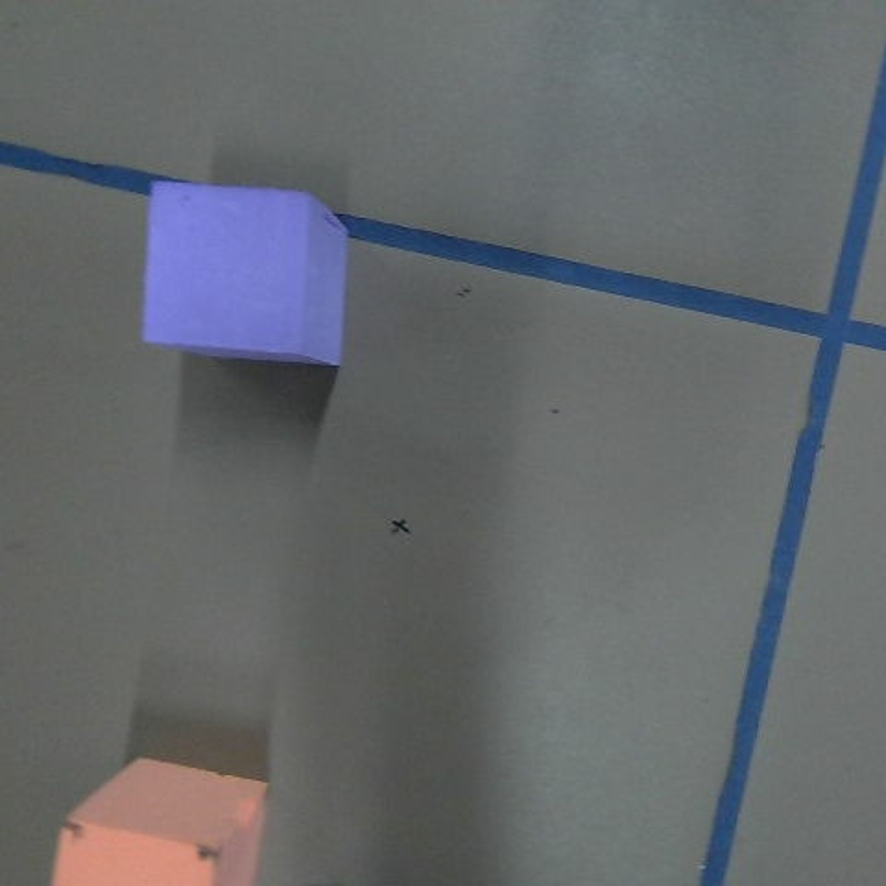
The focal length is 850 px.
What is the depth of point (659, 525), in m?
0.375
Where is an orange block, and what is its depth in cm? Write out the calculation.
Position in the image: (167, 822)
Endpoints: (67, 822), (263, 822)
Size in the image = 263 - 67 = 196 px
Actual size ~ 8.1 cm
Depth = focal length * actual size / size in the image = 850 * 8.1 / 196 = 35.1 cm
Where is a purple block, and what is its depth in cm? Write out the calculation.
Position in the image: (244, 281)
Endpoints: (146, 267), (343, 279)
Size in the image = sqrt((343 - 146)**2 + (279 - 267)**2) = 197 px
Actual size ~ 7.9 cm
Depth = focal length * actual size / size in the image = 850 * 7.9 / 197 = 34.1 cm
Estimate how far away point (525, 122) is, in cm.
37.3
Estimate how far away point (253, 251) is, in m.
0.311
